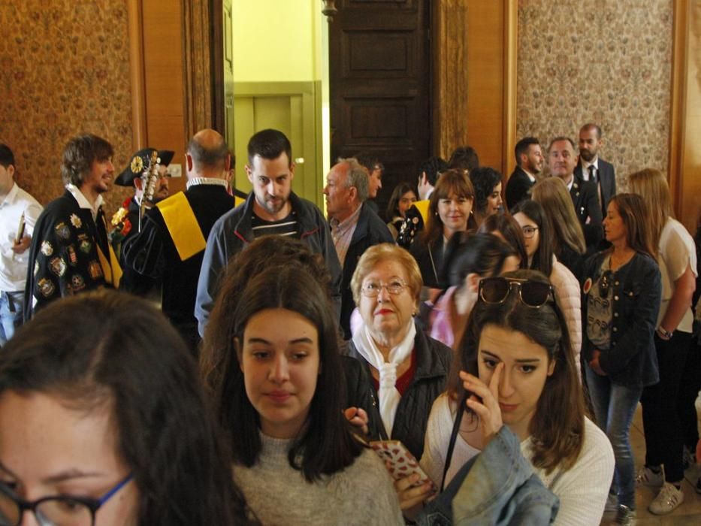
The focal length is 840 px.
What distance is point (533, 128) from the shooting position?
8445mm

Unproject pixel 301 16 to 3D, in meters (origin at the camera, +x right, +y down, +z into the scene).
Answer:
(-0.71, -3.57, 12.18)

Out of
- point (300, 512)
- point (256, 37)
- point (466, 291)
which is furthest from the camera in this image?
point (256, 37)

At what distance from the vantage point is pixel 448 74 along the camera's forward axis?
8.15 m

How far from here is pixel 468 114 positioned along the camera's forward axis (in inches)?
324

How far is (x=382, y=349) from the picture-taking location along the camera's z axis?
275 cm

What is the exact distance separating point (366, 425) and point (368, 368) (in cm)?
60

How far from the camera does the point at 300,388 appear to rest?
66.4 inches

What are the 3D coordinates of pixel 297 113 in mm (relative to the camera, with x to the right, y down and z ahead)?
(-787, -2200, 12383)

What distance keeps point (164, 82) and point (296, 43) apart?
4.66 metres

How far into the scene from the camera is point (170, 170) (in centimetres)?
764

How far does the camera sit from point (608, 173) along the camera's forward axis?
8.01 m

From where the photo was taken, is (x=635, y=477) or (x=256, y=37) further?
(x=256, y=37)

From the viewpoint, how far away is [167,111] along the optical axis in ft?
26.1

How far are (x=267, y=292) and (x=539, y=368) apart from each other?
751 mm

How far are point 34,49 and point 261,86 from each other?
187 inches

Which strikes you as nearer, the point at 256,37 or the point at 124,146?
the point at 124,146

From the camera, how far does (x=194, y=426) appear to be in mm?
1050

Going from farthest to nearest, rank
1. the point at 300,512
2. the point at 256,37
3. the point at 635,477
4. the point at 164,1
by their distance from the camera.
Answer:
the point at 256,37, the point at 164,1, the point at 635,477, the point at 300,512

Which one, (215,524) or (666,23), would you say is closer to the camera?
(215,524)

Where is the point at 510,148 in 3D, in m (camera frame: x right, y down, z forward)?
(1.58, -1.13, 8.27)

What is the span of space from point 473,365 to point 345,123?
20.9ft

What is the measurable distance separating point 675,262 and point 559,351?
112 inches
